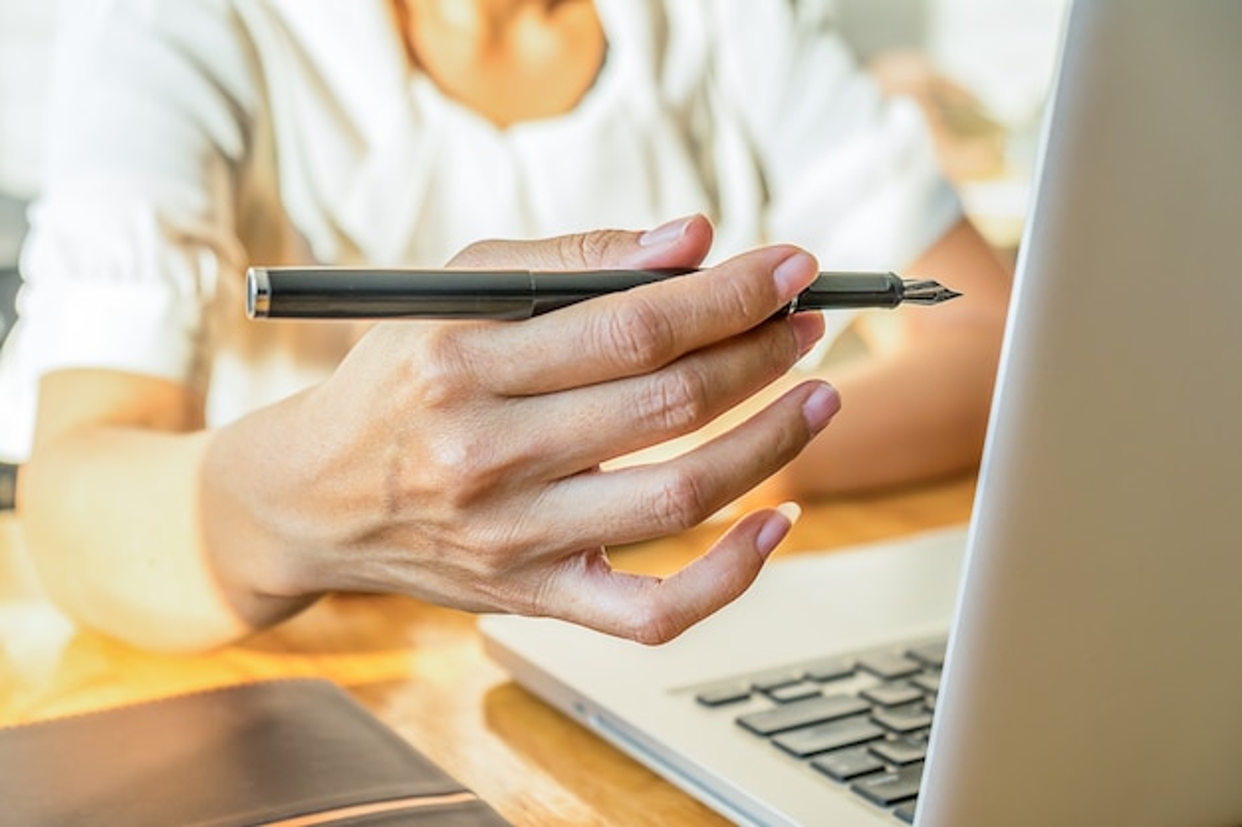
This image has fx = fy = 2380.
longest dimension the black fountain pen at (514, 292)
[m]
0.150

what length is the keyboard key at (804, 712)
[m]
0.034

